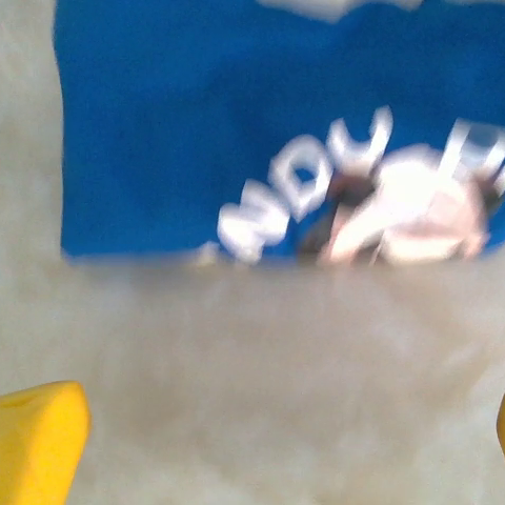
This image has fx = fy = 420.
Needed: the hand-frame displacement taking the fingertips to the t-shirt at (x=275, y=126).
Left by 0.8 centimetres, up by 4.1 centimetres and forward by 13.2 centimetres.
